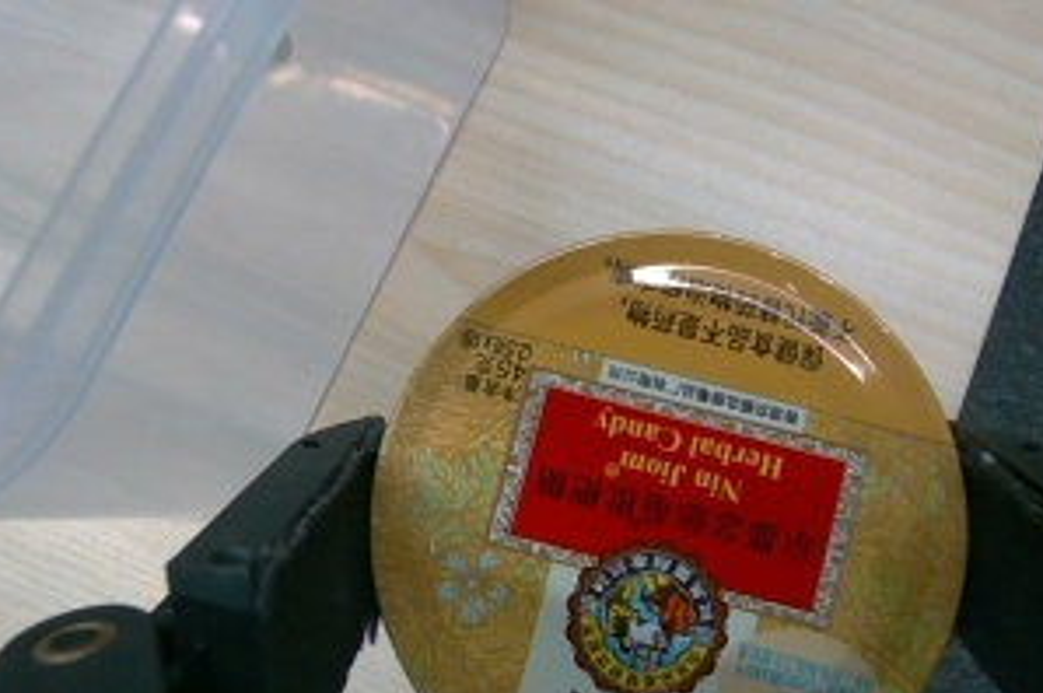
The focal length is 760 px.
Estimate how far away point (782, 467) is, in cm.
7.7
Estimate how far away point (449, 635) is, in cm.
7.6
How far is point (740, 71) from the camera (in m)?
0.209
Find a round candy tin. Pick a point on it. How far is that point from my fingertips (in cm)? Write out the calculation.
Where the fingertips would meet: pixel (653, 463), depth ≈ 11.2 cm
Round candy tin: pixel (670, 505), depth ≈ 7.7 cm
Forward = object depth − fingertip depth = 7.7 − 11.2 = -3.5 cm
Right of the fingertips ≈ -0.1 cm
Down from the fingertips ≈ 0.2 cm
Straight-line distance = √(forward² + right² + down²) = √((-3.5)² + (-0.1)² + 0.2²) = 3.5 cm
